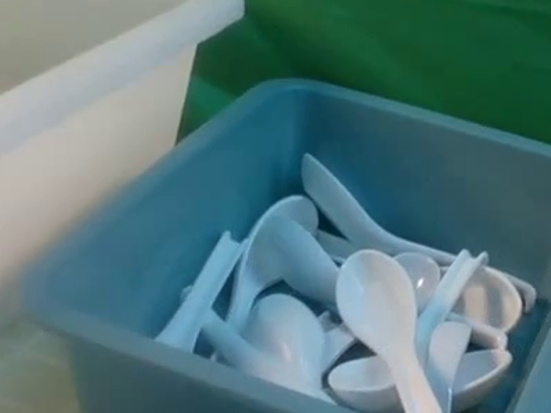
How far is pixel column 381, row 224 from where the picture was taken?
75.6 centimetres

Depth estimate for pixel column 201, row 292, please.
64.4 centimetres

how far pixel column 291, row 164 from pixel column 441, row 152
9.0 centimetres

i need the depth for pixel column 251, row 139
69.8 centimetres

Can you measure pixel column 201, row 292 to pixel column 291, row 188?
12.5 centimetres

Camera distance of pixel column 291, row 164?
74.5 centimetres

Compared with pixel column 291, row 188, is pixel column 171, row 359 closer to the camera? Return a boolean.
true

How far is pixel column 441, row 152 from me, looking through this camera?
72.3 centimetres

